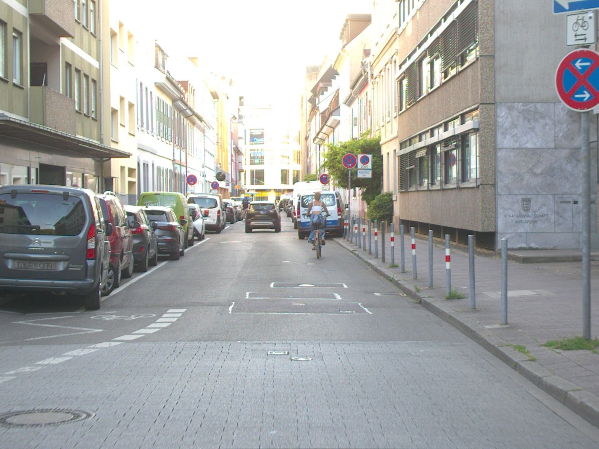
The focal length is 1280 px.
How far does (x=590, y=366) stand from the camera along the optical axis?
11.4 metres

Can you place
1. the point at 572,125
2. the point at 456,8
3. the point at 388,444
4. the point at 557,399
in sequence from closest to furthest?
1. the point at 388,444
2. the point at 557,399
3. the point at 572,125
4. the point at 456,8

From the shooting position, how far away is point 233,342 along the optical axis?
46.3ft

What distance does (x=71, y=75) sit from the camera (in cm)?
3957

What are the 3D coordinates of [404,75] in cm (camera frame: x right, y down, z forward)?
(448, -631, 5448)

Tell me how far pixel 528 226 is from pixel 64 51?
16454mm

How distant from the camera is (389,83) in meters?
63.8

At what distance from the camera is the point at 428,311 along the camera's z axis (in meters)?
18.2

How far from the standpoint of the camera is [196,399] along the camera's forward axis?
9.88m

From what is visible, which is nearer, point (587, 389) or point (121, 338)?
point (587, 389)

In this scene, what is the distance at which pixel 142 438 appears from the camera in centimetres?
821

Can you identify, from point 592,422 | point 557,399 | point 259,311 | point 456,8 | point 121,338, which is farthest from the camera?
point 456,8

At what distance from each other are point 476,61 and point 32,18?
11733 mm

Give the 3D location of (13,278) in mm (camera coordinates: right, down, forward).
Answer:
(-4022, 761, 18055)

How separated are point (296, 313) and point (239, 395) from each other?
764 cm

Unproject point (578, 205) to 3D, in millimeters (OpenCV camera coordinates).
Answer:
(6663, -436, 30515)

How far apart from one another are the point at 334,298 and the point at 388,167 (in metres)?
40.2

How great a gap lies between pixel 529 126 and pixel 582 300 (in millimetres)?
13320

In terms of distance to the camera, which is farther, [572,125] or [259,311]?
[572,125]

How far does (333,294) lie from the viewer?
21.1 m

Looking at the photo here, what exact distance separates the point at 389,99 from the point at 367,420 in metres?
55.5

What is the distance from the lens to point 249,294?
2078 centimetres

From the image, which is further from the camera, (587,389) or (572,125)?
(572,125)
